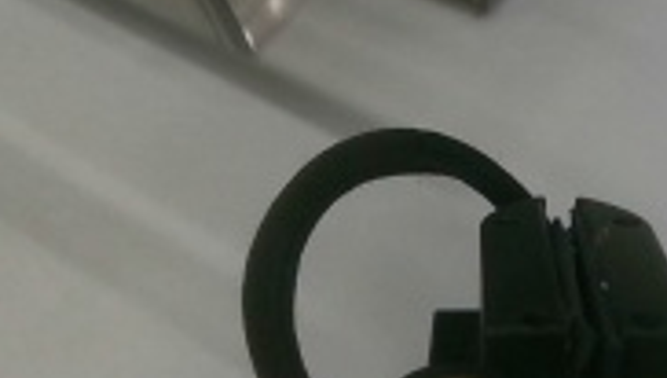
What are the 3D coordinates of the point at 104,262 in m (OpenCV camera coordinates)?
(-0.058, 0.020, 0.221)

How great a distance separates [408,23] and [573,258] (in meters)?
0.161

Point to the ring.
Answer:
[335,291]

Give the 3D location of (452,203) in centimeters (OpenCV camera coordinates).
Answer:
(3.2, 0.4, 21.1)

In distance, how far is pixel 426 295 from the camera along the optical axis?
198 mm

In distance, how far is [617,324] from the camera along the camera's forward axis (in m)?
0.075

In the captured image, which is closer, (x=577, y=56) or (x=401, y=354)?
(x=401, y=354)

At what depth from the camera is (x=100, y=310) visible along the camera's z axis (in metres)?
0.214

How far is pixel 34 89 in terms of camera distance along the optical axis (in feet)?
0.845

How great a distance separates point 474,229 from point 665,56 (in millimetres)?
80

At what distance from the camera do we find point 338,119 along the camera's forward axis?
0.761 ft

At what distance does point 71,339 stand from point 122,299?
15 mm

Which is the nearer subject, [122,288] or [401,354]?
[401,354]

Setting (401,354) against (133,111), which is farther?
(133,111)

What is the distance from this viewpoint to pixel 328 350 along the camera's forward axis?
0.196 meters

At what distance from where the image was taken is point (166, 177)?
23.2cm

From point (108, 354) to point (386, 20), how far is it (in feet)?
0.406

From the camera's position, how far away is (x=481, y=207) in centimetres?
20.8
